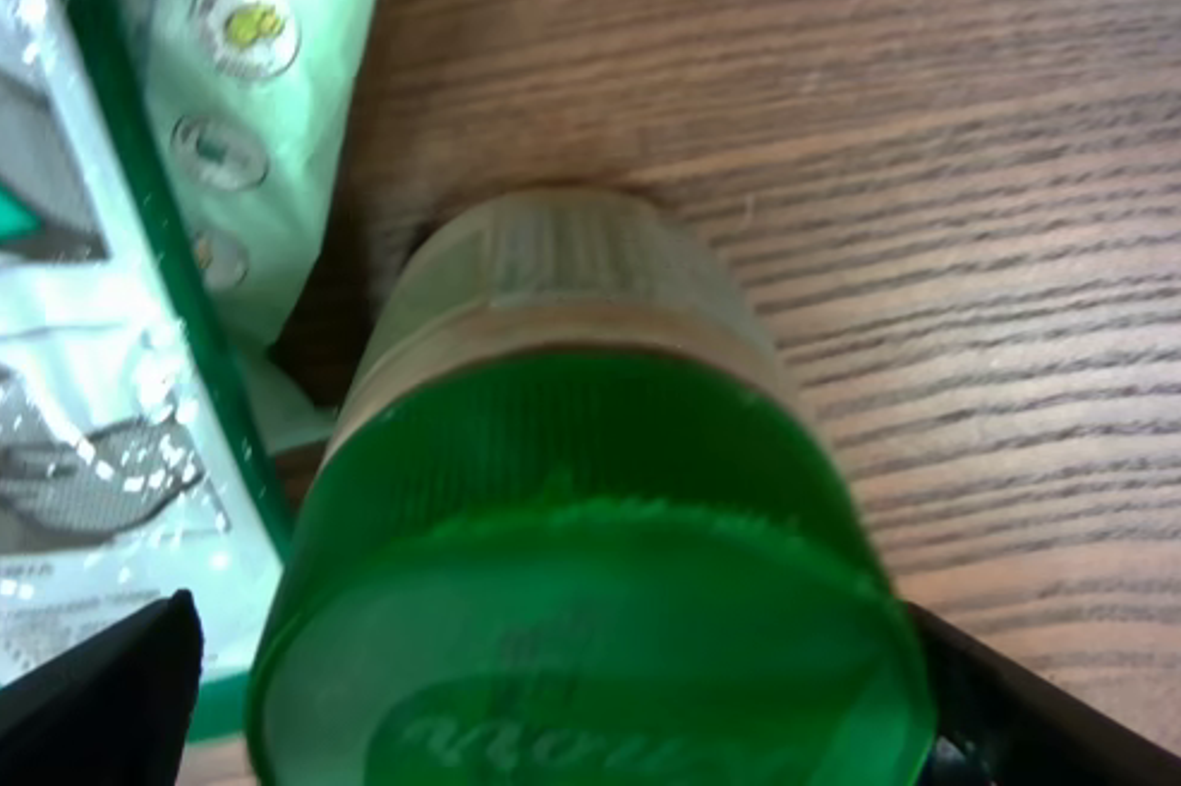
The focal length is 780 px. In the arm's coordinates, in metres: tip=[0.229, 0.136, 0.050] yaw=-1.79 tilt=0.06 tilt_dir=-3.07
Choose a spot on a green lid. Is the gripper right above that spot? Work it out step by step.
Green lid: at (588, 607)
Where the gripper would land: (531, 380)
Offset right in the image ≈ 0.004 m
Offset up in the image ≈ 0.028 m (measured in the arm's xy plane; from this camera angle, the point appears below the landing spot)
Image right, in the arm's axes = (cos(yaw), sin(yaw)) = (cos(-1.79), sin(-1.79)) = (-0.217, -0.976)
Image up, in the arm's axes = (-sin(yaw), cos(yaw)) = (0.976, -0.217)
Move = offset right * image right + offset up * image up = 0.004 * (-0.217, -0.976) + 0.028 * (0.976, -0.217) = (0.026, -0.010) m
Goal = tip + move = (0.229, 0.136) + (0.026, -0.010) = (0.255, 0.126) m
Distance to move = sqrt(0.026^2 + (-0.010)^2) = 0.028 m
Lined up (within 0.02 m)? 0.028 >= 0.02, so no
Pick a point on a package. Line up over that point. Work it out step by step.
Package: at (25, 473)
Where the gripper would land: (531, 380)
Offset right in the image ≈ -0.072 m
Offset up in the image ≈ 0.010 m (measured in the arm's xy plane; from this camera angle, the point appears below the landing spot)
Image right, in the arm's axes = (cos(yaw), sin(yaw)) = (cos(-1.79), sin(-1.79)) = (-0.217, -0.976)
Image up, in the arm's axes = (-sin(yaw), cos(yaw)) = (0.976, -0.217)
Move = offset right * image right + offset up * image up = -0.072 * (-0.217, -0.976) + 0.010 * (0.976, -0.217) = (0.025, 0.068) m
Goal = tip + move = (0.229, 0.136) + (0.025, 0.068) = (0.254, 0.204) m
Distance to move = sqrt(0.025^2 + 0.068^2) = 0.072 m
Lined up before moving (within 0.02 m)? 0.072 >= 0.02, so no
